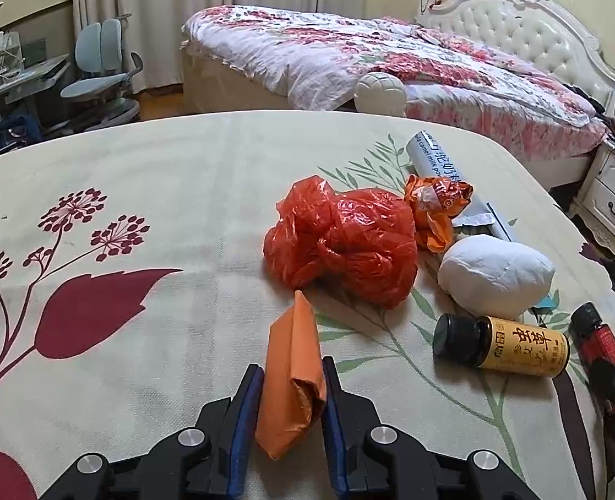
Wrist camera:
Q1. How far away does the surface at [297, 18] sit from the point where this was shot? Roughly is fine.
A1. About 1.71 m.

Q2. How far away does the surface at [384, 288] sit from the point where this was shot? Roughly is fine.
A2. About 0.14 m.

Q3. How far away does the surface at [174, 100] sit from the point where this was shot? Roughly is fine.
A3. About 2.28 m.

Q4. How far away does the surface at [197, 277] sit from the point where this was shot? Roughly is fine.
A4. About 0.17 m.

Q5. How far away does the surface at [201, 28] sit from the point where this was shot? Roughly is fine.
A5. About 1.33 m.

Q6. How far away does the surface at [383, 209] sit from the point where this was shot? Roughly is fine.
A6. About 0.15 m.

